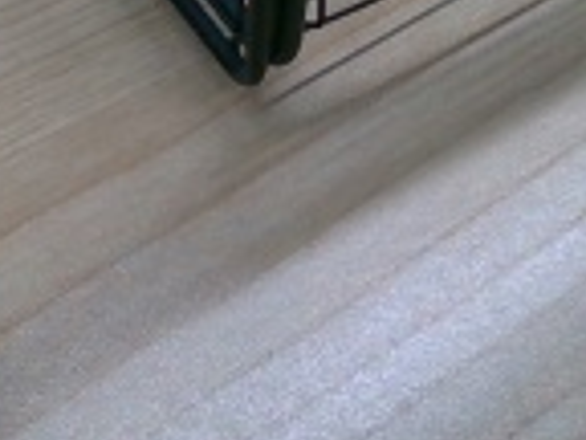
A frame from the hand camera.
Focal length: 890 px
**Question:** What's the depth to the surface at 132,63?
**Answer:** It's about 12.1 centimetres away.

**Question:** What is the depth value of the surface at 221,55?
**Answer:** 11.8 centimetres, roughly.

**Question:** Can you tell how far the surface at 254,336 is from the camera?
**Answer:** It's roughly 10.3 centimetres from the lens.

